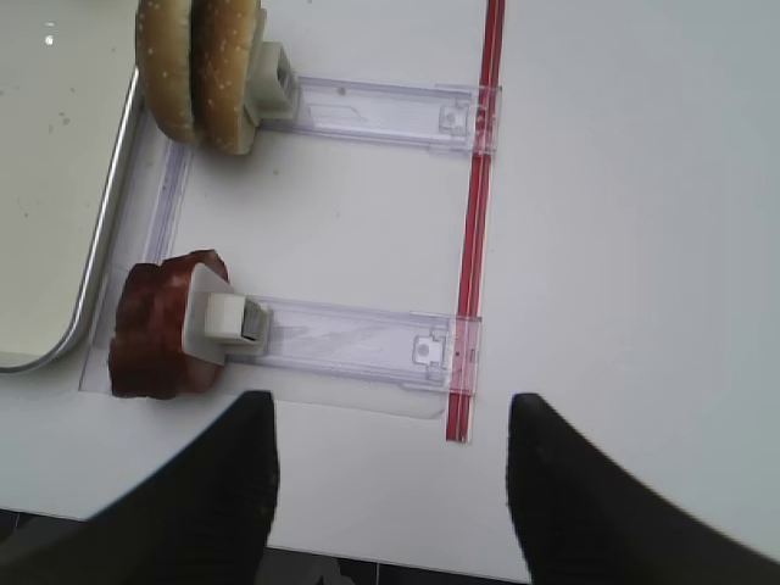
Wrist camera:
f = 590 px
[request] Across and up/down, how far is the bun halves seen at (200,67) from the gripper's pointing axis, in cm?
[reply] In the end effector's frame, pointing the fingers straight at the bun halves seen at (200,67) calls for a shift of 8.2 cm to the left and 6.2 cm up.
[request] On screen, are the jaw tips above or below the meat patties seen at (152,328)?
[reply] In the frame, the jaw tips are below the meat patties seen at (152,328).
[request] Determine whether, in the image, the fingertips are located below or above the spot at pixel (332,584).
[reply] In the image, the fingertips are above the spot at pixel (332,584).
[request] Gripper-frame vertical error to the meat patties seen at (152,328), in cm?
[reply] The up/down move of the end effector in its own frame that lines it up with the meat patties seen at (152,328) is 3.5 cm down.
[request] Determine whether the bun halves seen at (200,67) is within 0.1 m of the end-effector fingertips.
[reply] No.
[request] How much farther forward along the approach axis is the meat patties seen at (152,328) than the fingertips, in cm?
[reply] 11.9 cm or so.
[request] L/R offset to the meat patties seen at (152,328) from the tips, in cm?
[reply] For the meat patties seen at (152,328): 9.6 cm to the left.
